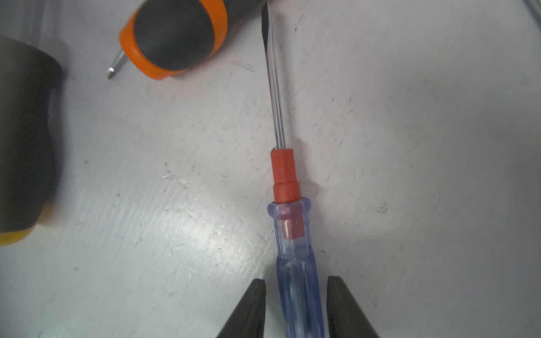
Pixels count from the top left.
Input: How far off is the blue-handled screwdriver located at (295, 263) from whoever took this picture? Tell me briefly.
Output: I'd say 3 in.
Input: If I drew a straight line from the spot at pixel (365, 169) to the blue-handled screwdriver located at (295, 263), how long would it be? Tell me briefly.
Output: About 2 in.
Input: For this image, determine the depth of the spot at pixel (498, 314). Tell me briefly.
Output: Maybe 4 in.
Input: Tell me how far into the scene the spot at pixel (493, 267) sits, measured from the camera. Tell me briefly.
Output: About 4 in from the camera.
